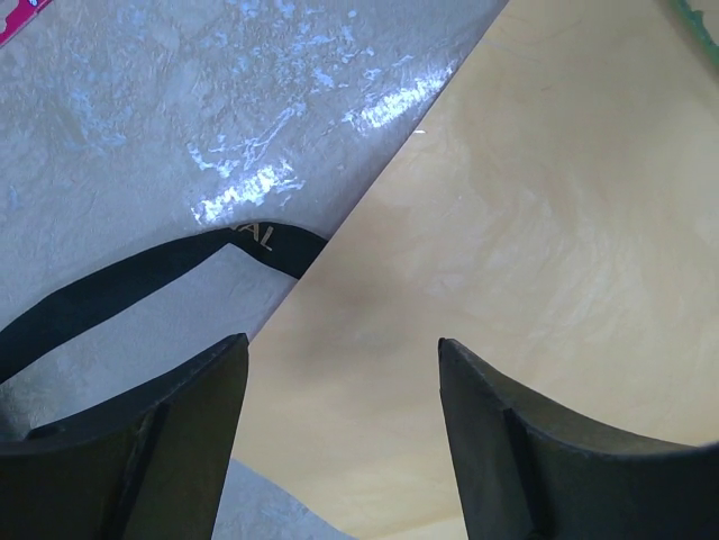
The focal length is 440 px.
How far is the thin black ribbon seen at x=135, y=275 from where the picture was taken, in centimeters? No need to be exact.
It's roughly 20 cm from the lens.
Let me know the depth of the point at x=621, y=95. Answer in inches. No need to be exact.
It's about 7 in away.
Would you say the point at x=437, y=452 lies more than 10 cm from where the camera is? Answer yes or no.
yes
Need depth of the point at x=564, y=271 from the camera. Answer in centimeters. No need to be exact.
Roughly 21 cm from the viewpoint.
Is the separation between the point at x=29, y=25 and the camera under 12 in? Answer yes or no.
yes
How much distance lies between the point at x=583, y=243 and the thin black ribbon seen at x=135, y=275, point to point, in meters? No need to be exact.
Somewhere around 0.21 m.
